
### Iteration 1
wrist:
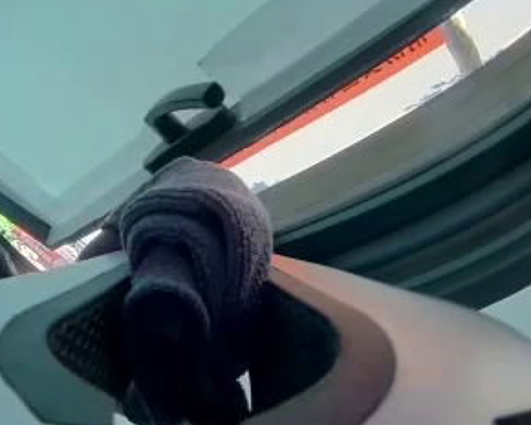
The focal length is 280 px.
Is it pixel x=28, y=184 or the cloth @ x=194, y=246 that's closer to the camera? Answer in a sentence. Between pixel x=28, y=184 and the cloth @ x=194, y=246, the one more in the foreground is the cloth @ x=194, y=246.
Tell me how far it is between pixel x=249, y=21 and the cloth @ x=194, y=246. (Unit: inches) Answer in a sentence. The vector from pixel x=249, y=21 to the cloth @ x=194, y=246 has a length of 8.2 in.
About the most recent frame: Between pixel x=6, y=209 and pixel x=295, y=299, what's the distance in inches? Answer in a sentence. The Euclidean distance from pixel x=6, y=209 to pixel x=295, y=299 measures 21.6 in.
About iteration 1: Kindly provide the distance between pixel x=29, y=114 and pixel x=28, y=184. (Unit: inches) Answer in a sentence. The 3D distance between pixel x=29, y=114 and pixel x=28, y=184 comes to 6.5 in.

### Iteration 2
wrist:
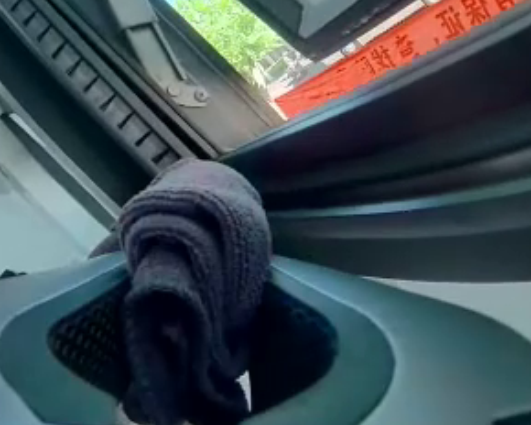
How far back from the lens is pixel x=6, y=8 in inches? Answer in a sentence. Relative to the camera, pixel x=6, y=8 sits at a depth of 3.4 in.
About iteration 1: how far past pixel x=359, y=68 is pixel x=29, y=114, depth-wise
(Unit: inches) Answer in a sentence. How much farther pixel x=29, y=114 is than pixel x=359, y=68 from the camera: 2.5 in.
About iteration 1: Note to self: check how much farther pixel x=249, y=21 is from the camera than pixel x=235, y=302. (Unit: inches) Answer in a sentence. The camera's distance to pixel x=249, y=21 is greater than its distance to pixel x=235, y=302 by 4.3 in.
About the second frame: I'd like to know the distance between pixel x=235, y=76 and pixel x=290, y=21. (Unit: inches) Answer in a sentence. In the real scene, pixel x=235, y=76 and pixel x=290, y=21 are separated by 2.7 in, point to point.
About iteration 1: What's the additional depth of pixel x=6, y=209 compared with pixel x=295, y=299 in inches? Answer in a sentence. The extra depth of pixel x=6, y=209 over pixel x=295, y=299 is 11.6 in.
